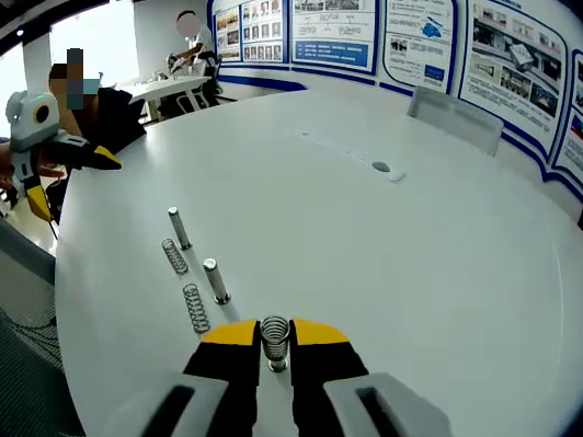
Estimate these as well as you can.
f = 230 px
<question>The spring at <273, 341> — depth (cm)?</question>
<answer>10.3cm.</answer>
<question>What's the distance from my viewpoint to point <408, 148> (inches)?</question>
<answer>21.0in.</answer>
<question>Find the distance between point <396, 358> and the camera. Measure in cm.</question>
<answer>16.9cm.</answer>
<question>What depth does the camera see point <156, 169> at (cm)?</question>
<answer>41.5cm.</answer>
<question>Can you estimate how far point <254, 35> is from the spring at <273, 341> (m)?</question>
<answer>3.785m.</answer>
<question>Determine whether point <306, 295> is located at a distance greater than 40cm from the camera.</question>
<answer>No.</answer>
